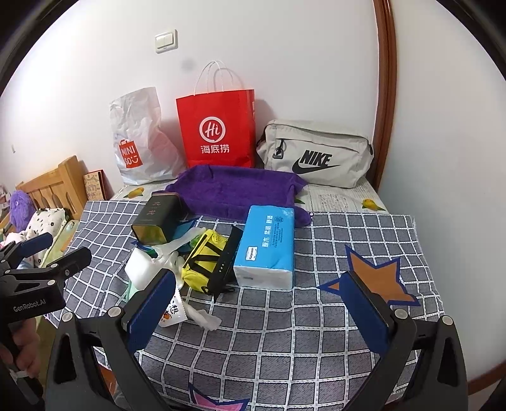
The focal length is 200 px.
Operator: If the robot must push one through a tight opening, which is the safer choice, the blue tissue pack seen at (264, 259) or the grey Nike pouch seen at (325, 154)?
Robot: The blue tissue pack.
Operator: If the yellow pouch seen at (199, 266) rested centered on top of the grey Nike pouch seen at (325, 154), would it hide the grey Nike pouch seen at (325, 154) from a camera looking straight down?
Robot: No.
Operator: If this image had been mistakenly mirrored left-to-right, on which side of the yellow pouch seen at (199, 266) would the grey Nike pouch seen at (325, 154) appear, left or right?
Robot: Left.
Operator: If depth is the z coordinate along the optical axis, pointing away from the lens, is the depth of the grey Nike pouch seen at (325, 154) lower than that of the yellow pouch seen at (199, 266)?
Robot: No.
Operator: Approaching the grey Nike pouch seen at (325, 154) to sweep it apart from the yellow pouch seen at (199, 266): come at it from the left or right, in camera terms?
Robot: Left.
